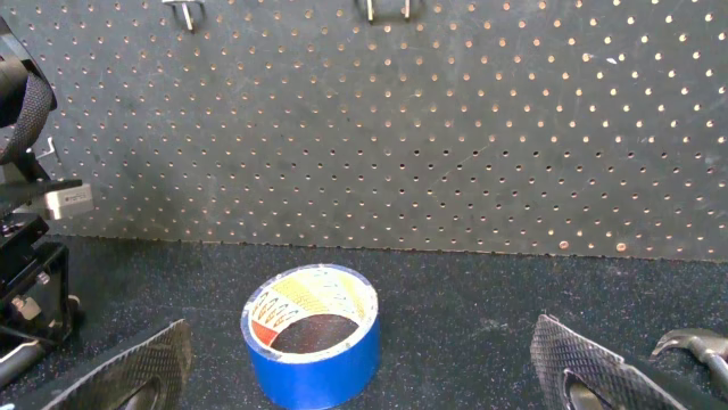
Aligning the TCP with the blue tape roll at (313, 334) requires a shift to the left.
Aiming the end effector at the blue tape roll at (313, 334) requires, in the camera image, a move down.
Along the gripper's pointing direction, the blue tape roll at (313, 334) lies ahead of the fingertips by 13.7 centimetres.
